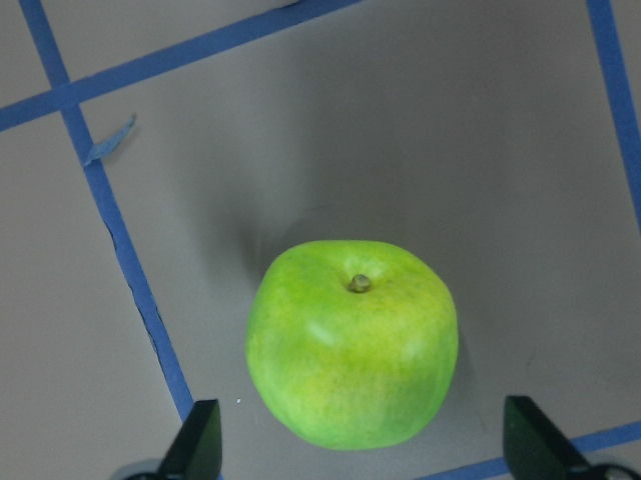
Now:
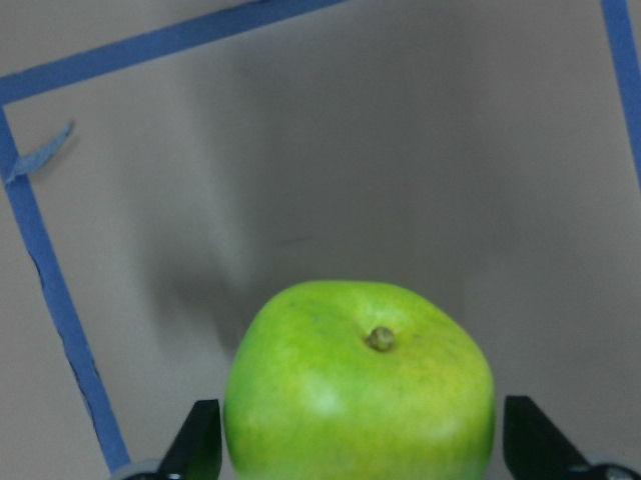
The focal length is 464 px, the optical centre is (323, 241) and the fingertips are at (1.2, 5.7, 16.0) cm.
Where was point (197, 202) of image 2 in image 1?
[238, 177]
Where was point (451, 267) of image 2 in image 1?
[451, 228]
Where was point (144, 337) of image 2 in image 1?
[198, 288]
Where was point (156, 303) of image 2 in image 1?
[206, 260]
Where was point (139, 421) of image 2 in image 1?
[195, 356]
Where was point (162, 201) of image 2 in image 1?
[209, 177]
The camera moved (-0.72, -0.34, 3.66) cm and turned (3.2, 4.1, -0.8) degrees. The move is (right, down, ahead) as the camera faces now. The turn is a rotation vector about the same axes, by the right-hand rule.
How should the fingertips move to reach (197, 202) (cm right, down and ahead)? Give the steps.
Same point in image 1: (238, 177)
Lens distortion: small
Corrected for the turn = (238, 177) rotated by (-3.2, -4.1, 0.8) degrees = (205, 201)
Disparity in x = 205 - 197 = 8 px, too small to triangulate
Depth ≈ 18.0 cm
Right of the camera = (x - centre x) × depth / focal length = (197 - 323) × 18.0 / 464 = -4.9 cm
Down from the camera = (y - centre y) × depth / focal length = (202 - 241) × 18.0 / 464 = -1.5 cm
From the fingertips = (right, down, depth) - fingertips = (-4.9, -1.5, 18.0) - (1.2, 5.7, 16.0) = (-6.1, -7.2, 2.0) cm
Between the fingers? no
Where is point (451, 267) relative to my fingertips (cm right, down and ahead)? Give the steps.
Same point in image 1: (451, 228)
Lens distortion: small
Corrected for the turn = (451, 228) rotated by (-3.2, -4.1, 0.8) degrees = (416, 255)
Disparity in x = 416 - 451 = -35 px
Pixels from centre = 416 - 323 = 93 px
Depth = (focal length × move right - pixels from centre × move ahead) / disparity = (464 × (-0.72) - 93 × 3.66) / (-35) = (-334.08 - 340.38) / (-35) = -674.46 / (-35) = 19.3 cm
Right of the camera = (x - centre x) × depth / focal length = (451 - 323) × 19.3 / 464 = 5.3 cm
Down from the camera = (y - centre y) × depth / focal length = (267 - 241) × 19.3 / 464 = 1.1 cm
From the fingertips = (right, down, depth) - fingertips = (5.3, 1.1, 19.3) - (1.2, 5.7, 16.0) = (4.1, -4.6, 3.3) cm
Between the fingers? no
